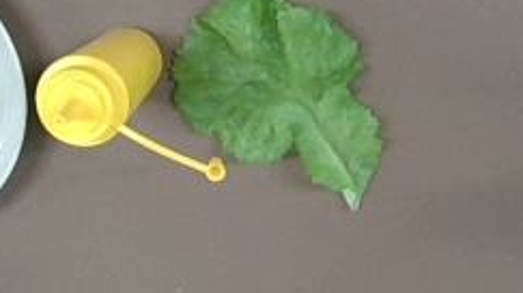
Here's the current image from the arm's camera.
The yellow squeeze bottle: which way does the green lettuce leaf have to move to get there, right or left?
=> left
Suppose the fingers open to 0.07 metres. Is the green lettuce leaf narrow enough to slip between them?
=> No.
